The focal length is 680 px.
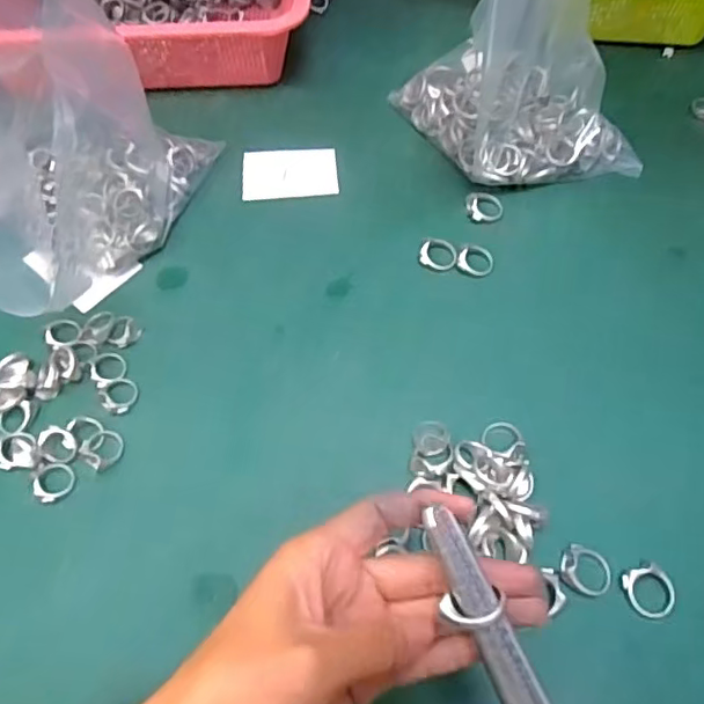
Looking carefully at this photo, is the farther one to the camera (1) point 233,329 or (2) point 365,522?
(1) point 233,329

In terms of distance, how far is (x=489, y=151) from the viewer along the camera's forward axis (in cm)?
50.4

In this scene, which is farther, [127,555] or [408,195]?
[408,195]

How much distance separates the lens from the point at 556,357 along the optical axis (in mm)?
453

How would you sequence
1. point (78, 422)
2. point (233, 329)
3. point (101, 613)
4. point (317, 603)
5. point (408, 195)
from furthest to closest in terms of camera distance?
point (408, 195) > point (233, 329) > point (78, 422) > point (101, 613) > point (317, 603)

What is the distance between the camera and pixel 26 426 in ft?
1.381

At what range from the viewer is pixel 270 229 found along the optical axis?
509mm

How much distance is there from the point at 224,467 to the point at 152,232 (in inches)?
7.00

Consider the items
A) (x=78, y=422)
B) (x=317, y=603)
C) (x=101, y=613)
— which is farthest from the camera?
(x=78, y=422)

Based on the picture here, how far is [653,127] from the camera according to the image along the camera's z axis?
564 millimetres

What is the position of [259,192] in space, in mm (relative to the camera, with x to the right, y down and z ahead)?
(-73, -126, 525)

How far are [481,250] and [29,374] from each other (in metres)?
0.319

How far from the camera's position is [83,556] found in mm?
384

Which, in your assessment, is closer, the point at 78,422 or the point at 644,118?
the point at 78,422

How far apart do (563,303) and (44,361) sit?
353mm

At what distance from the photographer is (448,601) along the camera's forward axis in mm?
256

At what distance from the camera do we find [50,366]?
43.6 cm

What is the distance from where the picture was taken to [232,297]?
48.0cm

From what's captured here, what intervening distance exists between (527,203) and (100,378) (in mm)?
336

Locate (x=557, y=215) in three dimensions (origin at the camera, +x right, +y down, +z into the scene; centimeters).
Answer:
(15.9, -10.5, 51.7)

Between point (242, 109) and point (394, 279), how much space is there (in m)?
0.223

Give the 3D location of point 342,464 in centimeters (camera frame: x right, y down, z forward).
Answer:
(-0.6, 6.7, 41.1)

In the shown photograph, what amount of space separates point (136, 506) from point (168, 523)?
2.2 centimetres
